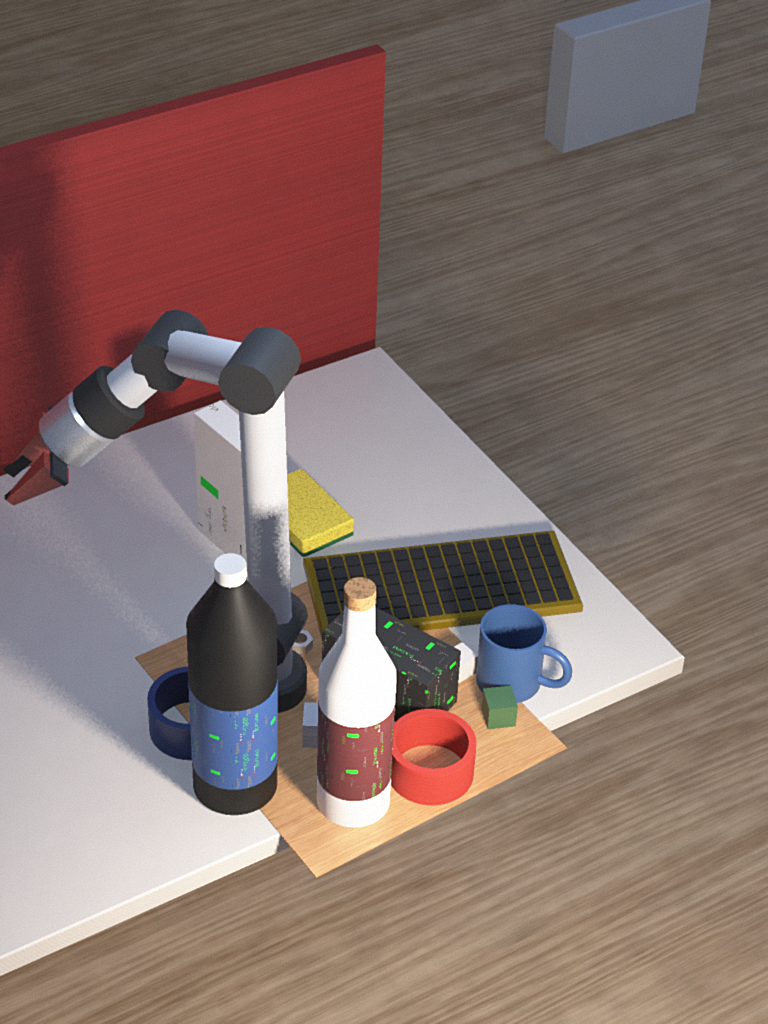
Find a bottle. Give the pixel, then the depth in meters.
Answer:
(355,717), 2.045 meters

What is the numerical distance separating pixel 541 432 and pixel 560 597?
129.9 centimetres

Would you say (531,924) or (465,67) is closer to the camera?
(531,924)

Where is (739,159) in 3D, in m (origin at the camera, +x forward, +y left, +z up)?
(4.363, -0.737, 0.731)

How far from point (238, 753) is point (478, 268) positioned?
82.30 inches

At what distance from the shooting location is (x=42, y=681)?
2295 mm

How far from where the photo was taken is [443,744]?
2.236m

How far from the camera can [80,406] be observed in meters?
2.158

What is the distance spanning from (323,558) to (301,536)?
1.55 inches

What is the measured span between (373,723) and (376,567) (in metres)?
0.393

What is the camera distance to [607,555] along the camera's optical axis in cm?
343.6

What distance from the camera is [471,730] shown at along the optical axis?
7.197 feet

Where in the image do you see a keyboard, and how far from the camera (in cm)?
(450, 580), 241.4 cm

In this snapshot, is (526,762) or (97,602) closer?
(526,762)

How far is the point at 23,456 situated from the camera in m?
2.240

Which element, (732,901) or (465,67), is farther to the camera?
(465,67)

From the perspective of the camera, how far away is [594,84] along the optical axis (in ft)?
14.047

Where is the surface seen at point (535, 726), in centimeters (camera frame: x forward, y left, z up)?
(226.6, -16.3, -23.1)

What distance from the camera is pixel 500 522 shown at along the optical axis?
2515mm
